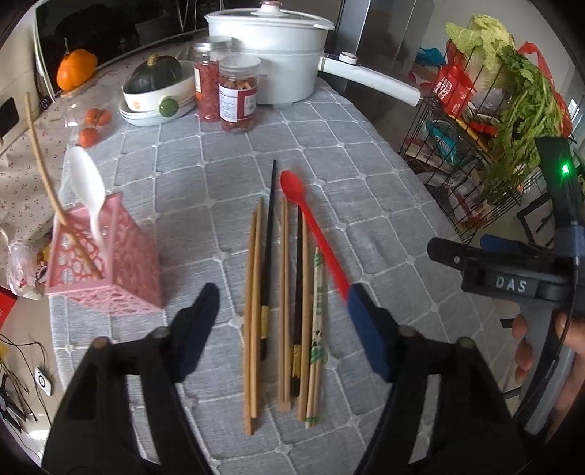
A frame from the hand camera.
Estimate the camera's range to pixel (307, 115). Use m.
around 0.373 m
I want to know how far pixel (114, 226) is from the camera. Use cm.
around 12.7 cm
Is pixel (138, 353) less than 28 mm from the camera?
no
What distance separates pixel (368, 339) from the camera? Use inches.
around 3.4 in
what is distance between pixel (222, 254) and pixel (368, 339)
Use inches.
around 6.9 in
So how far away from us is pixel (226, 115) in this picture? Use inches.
around 11.7 in
